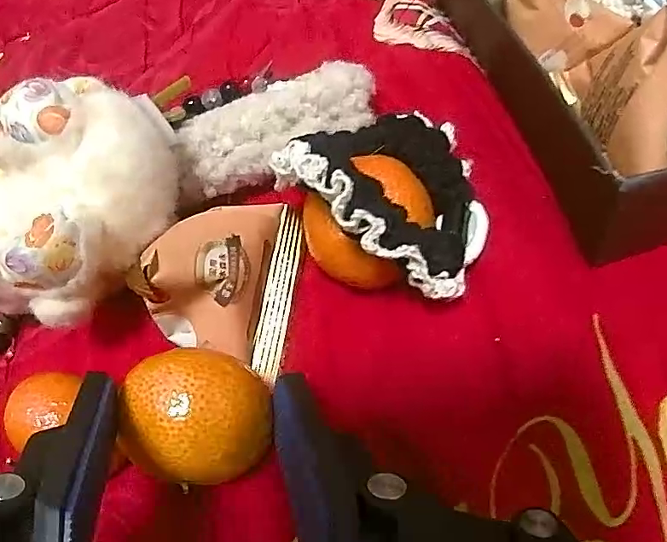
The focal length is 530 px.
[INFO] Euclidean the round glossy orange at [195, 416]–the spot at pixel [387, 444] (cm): 5.0
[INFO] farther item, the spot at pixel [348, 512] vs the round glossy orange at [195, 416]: round glossy orange at [195, 416]
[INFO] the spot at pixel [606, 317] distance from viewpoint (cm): 13.1
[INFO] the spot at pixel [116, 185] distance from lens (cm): 12.9
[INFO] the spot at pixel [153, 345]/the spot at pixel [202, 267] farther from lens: spot at pixel [153, 345]
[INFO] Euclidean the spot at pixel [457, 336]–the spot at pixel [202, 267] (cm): 7.2
